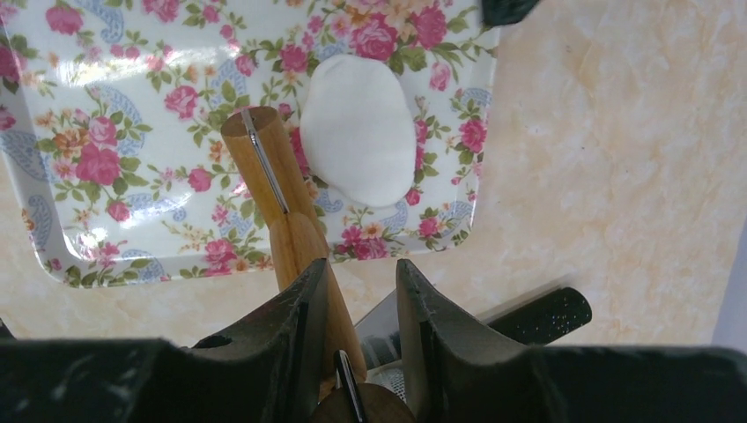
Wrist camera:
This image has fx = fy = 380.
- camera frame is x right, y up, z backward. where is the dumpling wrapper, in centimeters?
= (-1.0, 4.8, -25.7)
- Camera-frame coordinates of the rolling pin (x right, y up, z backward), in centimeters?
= (-4.8, 1.4, -18.6)
